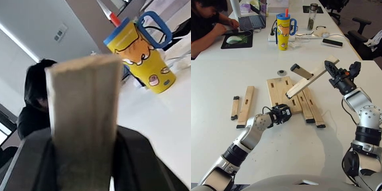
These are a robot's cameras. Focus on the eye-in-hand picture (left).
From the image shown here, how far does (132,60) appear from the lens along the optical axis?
1.768 feet

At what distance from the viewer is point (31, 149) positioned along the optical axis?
0.068m

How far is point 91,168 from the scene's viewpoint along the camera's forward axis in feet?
0.253

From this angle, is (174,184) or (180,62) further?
(180,62)

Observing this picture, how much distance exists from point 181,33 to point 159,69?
29.1 cm

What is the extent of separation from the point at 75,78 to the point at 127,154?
31 mm

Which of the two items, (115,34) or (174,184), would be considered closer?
(174,184)

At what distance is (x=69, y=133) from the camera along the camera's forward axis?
7.2 cm

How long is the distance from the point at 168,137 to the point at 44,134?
34.8 centimetres

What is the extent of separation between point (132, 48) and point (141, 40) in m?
0.030

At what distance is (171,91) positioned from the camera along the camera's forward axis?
519 millimetres

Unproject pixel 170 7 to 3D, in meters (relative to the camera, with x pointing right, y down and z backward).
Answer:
(0.400, -0.468, -1.212)

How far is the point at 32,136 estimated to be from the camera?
0.076 m

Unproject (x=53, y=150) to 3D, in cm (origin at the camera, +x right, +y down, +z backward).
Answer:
(-1.6, 2.1, -7.3)

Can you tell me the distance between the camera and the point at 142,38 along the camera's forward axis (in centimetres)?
53.8

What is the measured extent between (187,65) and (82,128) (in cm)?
55.4

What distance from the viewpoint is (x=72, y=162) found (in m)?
0.075

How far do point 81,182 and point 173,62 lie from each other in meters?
0.575

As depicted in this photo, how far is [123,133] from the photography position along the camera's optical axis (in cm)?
7.8

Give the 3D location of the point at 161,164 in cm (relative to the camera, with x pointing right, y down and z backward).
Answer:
(2.1, 2.2, -6.5)
